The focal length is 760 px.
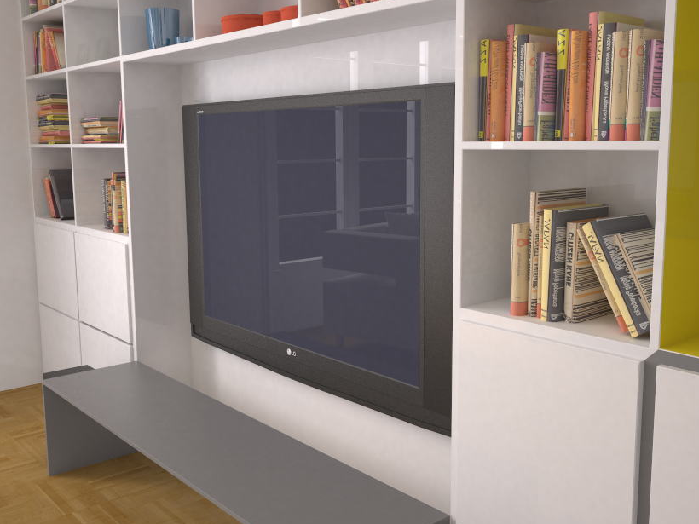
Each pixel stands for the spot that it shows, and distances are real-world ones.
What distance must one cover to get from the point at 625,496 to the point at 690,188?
26.3 inches

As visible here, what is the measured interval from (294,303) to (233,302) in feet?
1.48

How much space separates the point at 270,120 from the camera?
287 centimetres

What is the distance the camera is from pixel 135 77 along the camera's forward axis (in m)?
3.39

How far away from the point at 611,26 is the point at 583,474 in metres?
0.99

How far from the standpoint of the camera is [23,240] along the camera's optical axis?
447 cm

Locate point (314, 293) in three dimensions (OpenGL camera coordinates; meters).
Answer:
(-0.13, -0.12, -2.78)

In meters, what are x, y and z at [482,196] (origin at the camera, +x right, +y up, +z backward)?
(0.35, 0.17, -1.97)

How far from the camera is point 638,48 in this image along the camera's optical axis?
155 centimetres

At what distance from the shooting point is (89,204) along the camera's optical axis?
13.2ft

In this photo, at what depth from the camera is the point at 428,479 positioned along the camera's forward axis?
254cm

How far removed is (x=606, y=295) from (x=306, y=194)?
133 cm

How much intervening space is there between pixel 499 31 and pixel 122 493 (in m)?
2.40

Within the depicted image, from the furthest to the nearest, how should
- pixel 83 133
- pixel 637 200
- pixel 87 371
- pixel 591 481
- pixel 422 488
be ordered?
1. pixel 83 133
2. pixel 87 371
3. pixel 422 488
4. pixel 637 200
5. pixel 591 481

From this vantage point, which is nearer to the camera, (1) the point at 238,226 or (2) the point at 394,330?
(2) the point at 394,330

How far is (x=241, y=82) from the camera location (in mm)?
3144

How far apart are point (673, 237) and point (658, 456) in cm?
45

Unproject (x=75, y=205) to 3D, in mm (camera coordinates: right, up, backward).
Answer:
(-1437, 296, -3967)

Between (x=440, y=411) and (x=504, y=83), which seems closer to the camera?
(x=504, y=83)

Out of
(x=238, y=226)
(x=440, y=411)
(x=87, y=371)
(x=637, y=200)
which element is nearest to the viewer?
(x=637, y=200)

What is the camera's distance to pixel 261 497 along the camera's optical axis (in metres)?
2.19

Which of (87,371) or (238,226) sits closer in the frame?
(238,226)

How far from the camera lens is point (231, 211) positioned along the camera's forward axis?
316cm
